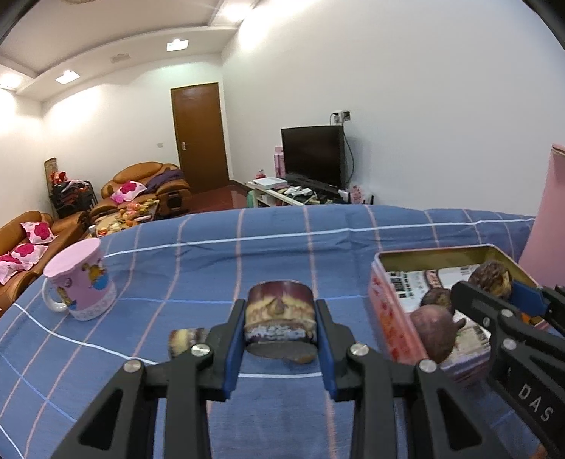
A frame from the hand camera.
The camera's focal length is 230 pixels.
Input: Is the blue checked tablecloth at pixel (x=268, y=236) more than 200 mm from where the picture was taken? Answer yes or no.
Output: yes
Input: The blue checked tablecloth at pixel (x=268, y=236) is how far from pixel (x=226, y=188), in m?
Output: Around 4.213 m.
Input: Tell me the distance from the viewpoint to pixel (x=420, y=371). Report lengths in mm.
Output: Depth: 58 mm.
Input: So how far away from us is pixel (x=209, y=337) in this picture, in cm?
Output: 8.5 cm or so.
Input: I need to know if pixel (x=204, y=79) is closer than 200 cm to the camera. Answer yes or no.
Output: no
